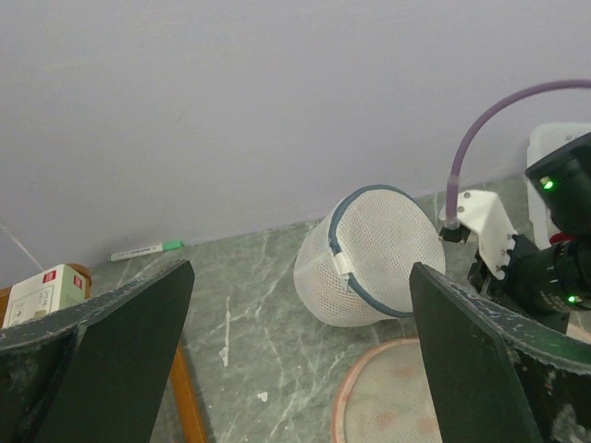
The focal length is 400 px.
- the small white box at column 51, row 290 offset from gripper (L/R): 24 cm to the left
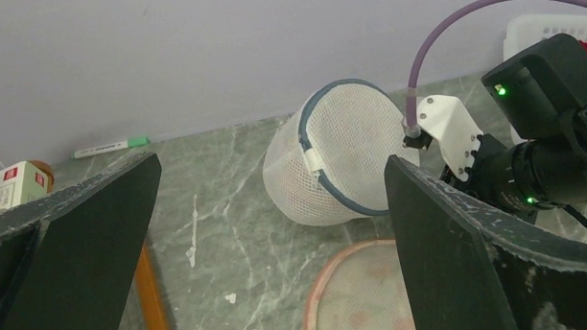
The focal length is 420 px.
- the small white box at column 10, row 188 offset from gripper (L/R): 25 cm to the left
